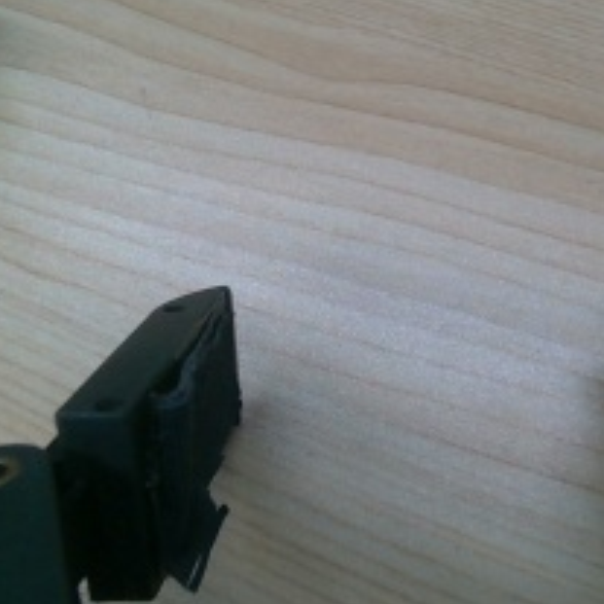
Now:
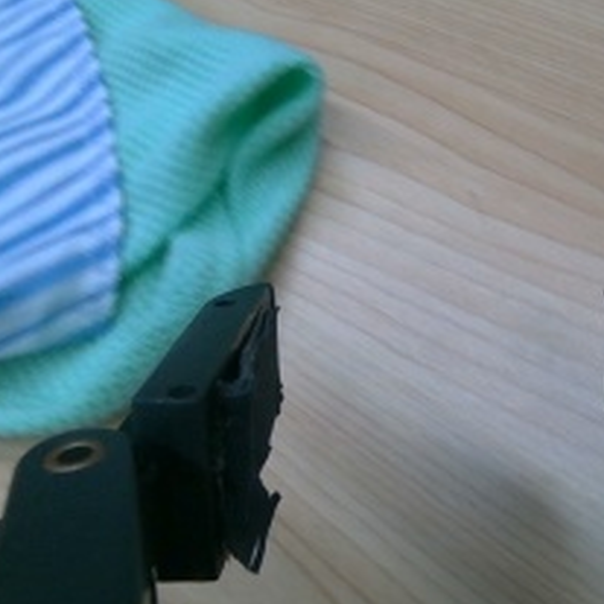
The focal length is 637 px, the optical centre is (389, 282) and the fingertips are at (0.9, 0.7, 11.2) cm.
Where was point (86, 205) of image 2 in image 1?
out of view
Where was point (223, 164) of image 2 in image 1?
out of view
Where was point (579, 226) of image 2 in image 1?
[262, 108]
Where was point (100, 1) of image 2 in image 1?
out of view
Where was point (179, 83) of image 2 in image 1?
out of view
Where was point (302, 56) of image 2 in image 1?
out of view
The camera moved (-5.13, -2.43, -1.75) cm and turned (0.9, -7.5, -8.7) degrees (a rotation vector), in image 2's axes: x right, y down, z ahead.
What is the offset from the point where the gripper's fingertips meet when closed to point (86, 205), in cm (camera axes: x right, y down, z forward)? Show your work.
Same point in image 1: out of view, so can't triangulate
Depth by eye ≈ 14.8 cm
Right of the camera = (x - centre x) * depth / focal length = (86 - 389) * 14.8 / 637 = -7.0 cm
Down from the camera = (y - centre y) * depth / focal length = (205 - 282) * 14.8 / 637 = -1.8 cm
From the fingertips = (right, down, depth) - fingertips = (-7.0, -1.8, 14.8) - (0.9, 0.7, 11.2) = (-7.9, -2.5, 3.6) cm
Would closing now pinch that exact spot? no
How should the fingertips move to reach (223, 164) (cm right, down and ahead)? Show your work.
Same point in image 1: out of view, so can't triangulate
Depth by eye ≈ 15.6 cm
Right of the camera = (x - centre x) * depth / focal length = (223 - 389) * 15.6 / 637 = -4.1 cm
Down from the camera = (y - centre y) * depth / focal length = (164 - 282) * 15.6 / 637 = -2.9 cm
From the fingertips = (right, down, depth) - fingertips = (-4.1, -2.9, 15.6) - (0.9, 0.7, 11.2) = (-5.0, -3.6, 4.4) cm
Would closing now pinch that exact spot? no
